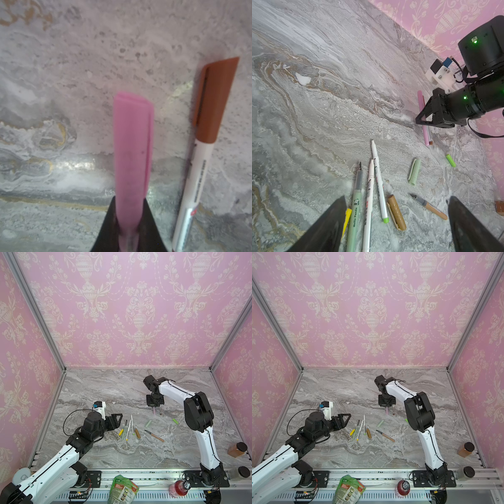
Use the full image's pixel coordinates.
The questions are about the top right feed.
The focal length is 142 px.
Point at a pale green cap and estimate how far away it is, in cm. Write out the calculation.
Position in the image: (414, 171)
Edge pixels: (410, 185), (417, 158)
Span in the image = √((417 − 410)² + (185 − 158)²) = 28 px
Real span ≈ 5.8 cm
Distance = focal length × real span ÷ span in the image = 142 × 5.8 ÷ 28 = 29.4 cm
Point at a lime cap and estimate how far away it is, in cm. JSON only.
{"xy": [451, 160], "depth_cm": 42.1}
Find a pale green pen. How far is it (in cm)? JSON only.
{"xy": [356, 202], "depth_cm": 20.6}
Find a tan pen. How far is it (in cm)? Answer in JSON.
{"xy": [430, 207], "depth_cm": 30.0}
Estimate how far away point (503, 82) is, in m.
0.22
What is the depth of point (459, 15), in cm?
54.7
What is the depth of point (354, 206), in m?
0.20
